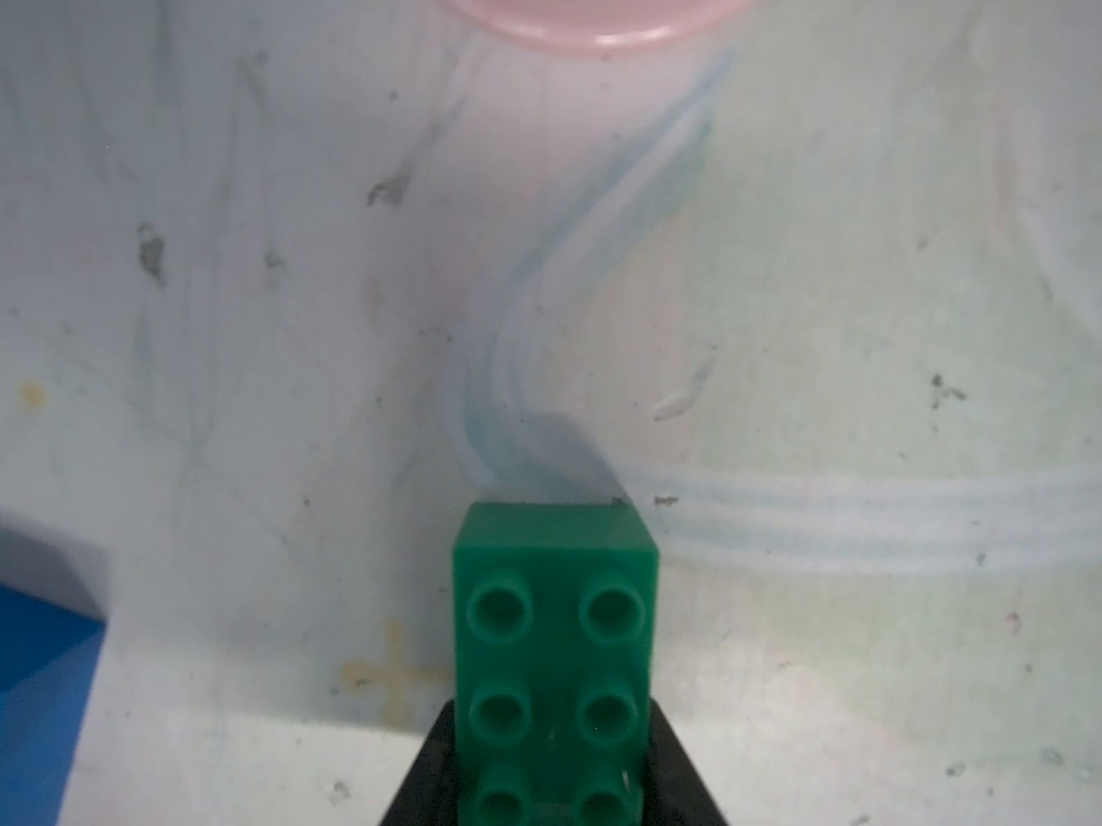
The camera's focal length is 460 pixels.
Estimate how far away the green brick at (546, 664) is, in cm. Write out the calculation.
Physical size ≈ 3.0 cm
Opposite edges: (456, 664), (649, 664)
Size in pixels = 649 - 456 = 193 px
Depth = focal length × physical size / size in pixels = 460 × 3.0 / 193 = 7.2 cm
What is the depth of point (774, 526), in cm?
9.1
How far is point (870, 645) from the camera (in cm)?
9.6
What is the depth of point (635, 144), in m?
0.078
